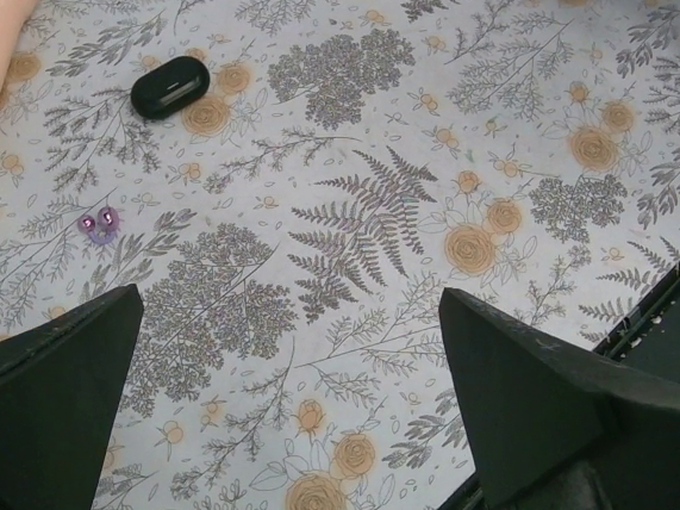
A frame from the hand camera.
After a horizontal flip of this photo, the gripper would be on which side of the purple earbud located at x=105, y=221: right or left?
Left.
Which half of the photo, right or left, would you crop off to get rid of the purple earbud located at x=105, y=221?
Left.
